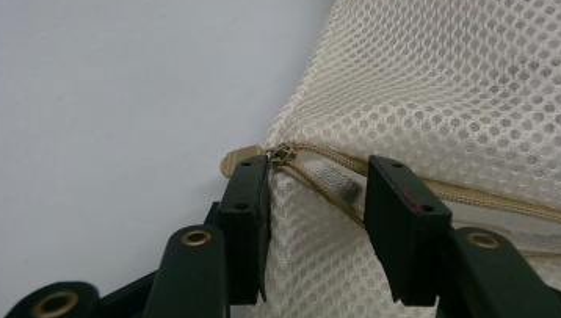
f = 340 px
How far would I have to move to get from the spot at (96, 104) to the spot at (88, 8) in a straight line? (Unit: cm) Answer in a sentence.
The segment joining the spot at (96, 104) and the spot at (88, 8) has a length of 8.6 centimetres.
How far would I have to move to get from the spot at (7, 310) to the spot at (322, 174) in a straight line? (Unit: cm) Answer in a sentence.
The segment joining the spot at (7, 310) and the spot at (322, 174) has a length of 10.2 centimetres.
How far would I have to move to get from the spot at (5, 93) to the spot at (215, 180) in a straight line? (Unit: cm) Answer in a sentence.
The segment joining the spot at (5, 93) and the spot at (215, 180) has a length of 10.9 centimetres.
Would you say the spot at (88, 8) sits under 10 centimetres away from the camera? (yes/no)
No.
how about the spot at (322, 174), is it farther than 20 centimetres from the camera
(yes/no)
No.
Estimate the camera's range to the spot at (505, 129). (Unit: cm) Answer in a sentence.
From the lens, the spot at (505, 129) is about 9.4 centimetres away.
